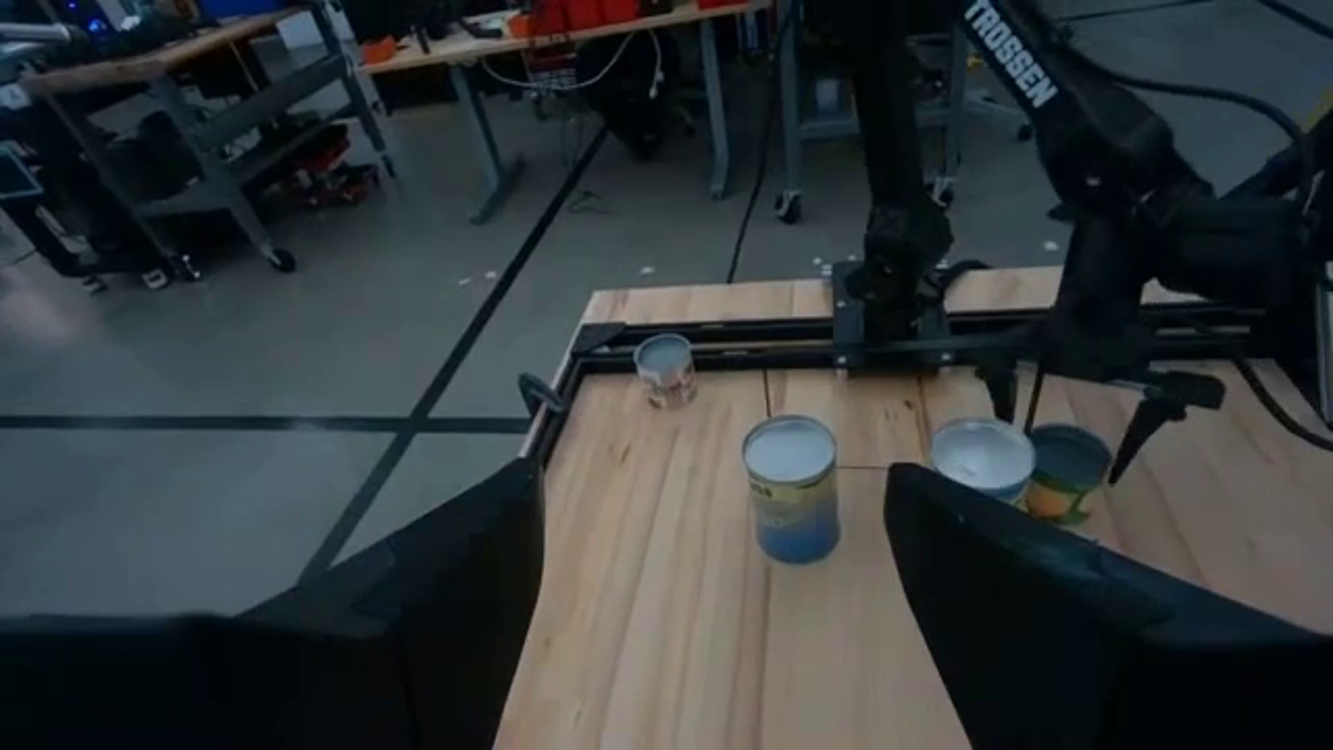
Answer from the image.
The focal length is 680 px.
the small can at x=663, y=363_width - 5.8 cm.
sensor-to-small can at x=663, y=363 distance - 75.2 cm.
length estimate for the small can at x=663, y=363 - 8.1 cm.
